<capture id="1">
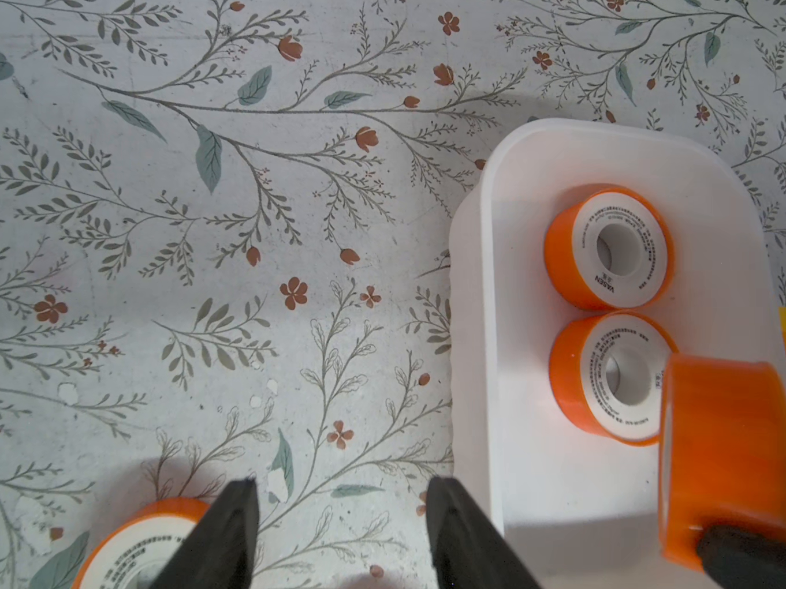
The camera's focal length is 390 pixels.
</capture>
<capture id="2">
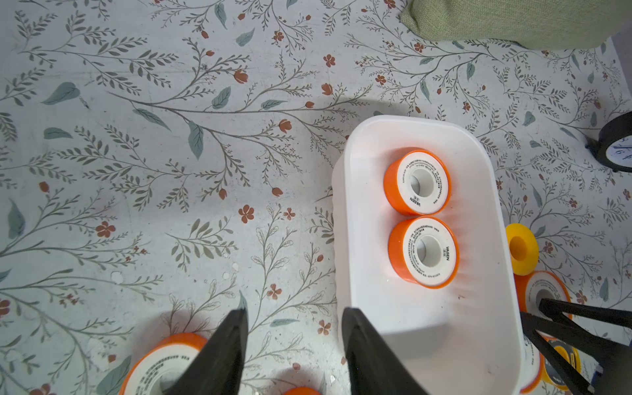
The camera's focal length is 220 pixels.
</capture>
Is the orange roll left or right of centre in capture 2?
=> right
